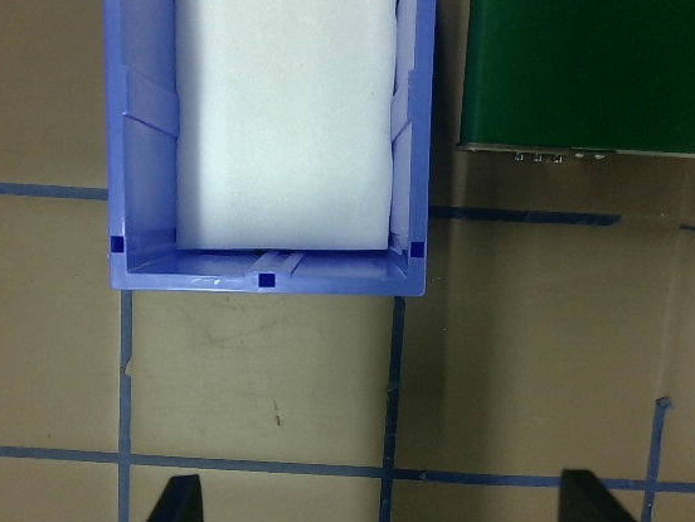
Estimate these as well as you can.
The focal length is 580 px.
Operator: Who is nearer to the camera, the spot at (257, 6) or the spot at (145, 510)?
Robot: spot at (257, 6)
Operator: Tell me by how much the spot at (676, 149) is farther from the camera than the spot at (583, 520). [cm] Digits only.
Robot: 29.9
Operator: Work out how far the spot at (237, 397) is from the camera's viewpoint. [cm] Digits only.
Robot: 51.5
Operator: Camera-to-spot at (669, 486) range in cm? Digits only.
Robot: 52.3
